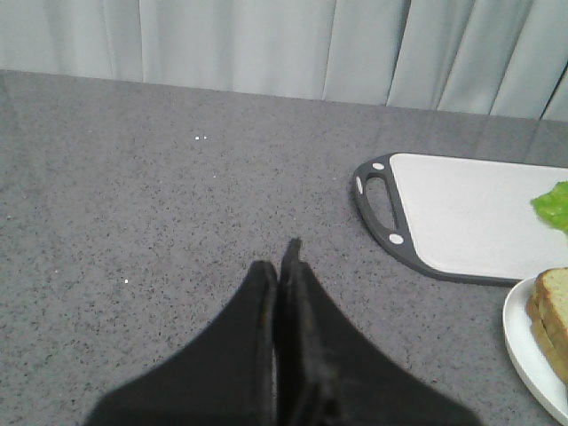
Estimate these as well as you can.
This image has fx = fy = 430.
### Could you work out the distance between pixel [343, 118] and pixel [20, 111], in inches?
19.3 in

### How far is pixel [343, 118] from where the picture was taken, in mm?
718 mm

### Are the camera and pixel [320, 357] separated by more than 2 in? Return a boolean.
true

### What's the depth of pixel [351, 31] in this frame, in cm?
70.0 cm

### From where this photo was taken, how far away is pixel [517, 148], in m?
0.677 m

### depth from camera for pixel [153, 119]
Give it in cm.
65.8 cm

